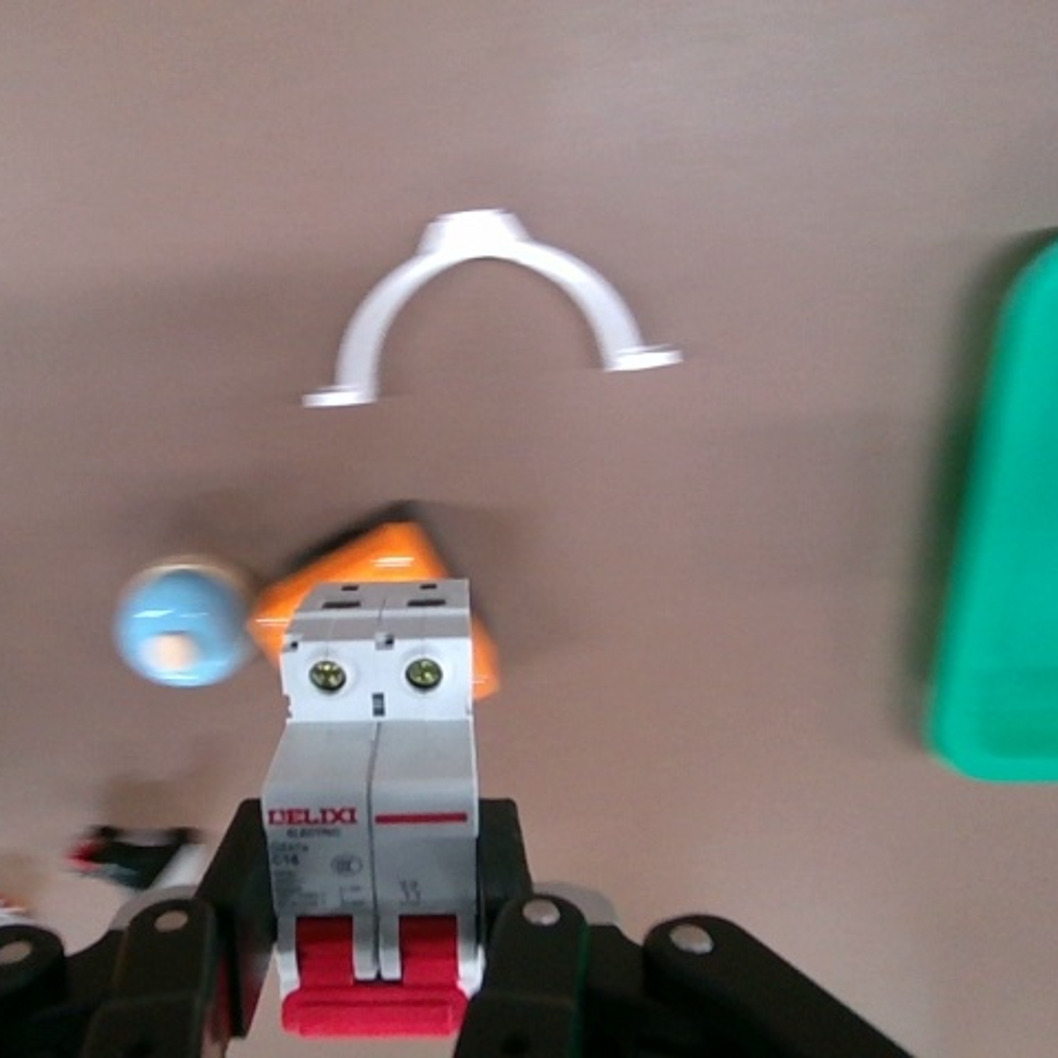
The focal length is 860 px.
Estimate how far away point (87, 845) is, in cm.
47.5
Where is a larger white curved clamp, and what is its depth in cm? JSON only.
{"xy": [479, 232], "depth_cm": 35.0}
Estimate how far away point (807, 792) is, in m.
0.46
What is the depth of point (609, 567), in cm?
41.6
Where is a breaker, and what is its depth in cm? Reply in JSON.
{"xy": [371, 783], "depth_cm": 14.3}
